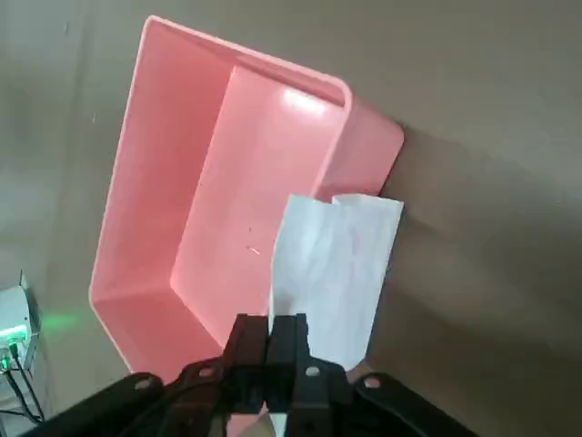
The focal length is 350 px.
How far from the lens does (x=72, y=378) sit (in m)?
0.733

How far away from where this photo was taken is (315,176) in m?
0.323

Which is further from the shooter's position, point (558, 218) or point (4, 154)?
point (4, 154)

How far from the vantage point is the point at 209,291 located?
16.77 inches

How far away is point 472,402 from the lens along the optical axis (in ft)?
0.810

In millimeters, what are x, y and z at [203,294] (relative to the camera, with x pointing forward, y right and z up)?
(434, -112, -89)

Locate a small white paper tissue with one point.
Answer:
[332, 274]

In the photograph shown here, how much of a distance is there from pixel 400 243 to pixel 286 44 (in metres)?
0.223

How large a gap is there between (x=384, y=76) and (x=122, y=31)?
478mm

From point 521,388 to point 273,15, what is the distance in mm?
382

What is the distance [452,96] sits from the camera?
0.250m

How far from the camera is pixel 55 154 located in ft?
2.492

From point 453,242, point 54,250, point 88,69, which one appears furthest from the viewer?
point 54,250

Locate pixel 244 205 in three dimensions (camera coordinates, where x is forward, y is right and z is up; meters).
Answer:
(0.383, -0.054, 0.018)

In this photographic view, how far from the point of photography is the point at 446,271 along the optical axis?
25.6cm

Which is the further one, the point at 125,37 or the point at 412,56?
the point at 125,37

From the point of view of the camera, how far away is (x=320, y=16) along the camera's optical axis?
1.046 feet

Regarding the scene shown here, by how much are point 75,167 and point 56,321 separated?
1.187ft
